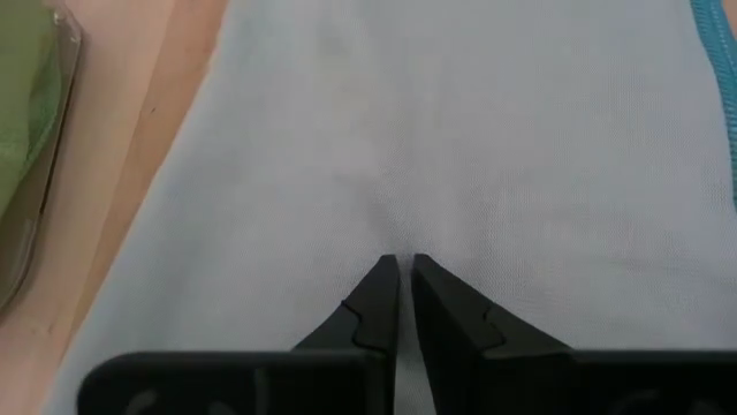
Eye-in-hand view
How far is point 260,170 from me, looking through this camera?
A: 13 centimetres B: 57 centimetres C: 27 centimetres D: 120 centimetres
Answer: A: 13 centimetres
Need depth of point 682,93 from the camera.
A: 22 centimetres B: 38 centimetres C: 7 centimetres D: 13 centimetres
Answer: D: 13 centimetres
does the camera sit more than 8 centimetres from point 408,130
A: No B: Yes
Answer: B: Yes
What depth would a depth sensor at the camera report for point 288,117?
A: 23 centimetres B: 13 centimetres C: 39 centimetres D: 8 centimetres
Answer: B: 13 centimetres
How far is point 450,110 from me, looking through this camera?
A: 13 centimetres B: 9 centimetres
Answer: A: 13 centimetres
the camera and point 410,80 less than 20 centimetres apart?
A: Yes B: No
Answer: A: Yes
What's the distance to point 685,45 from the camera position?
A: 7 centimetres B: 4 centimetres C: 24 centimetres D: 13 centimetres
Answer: D: 13 centimetres
